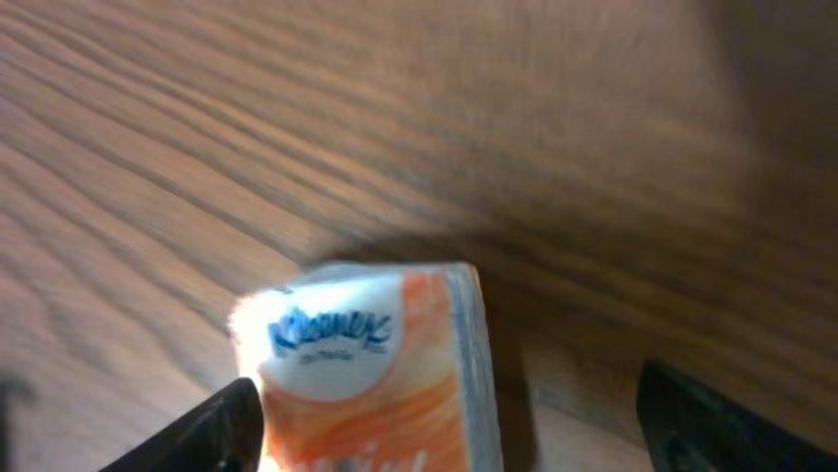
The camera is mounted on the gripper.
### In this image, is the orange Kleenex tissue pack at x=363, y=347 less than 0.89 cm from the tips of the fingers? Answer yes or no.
No

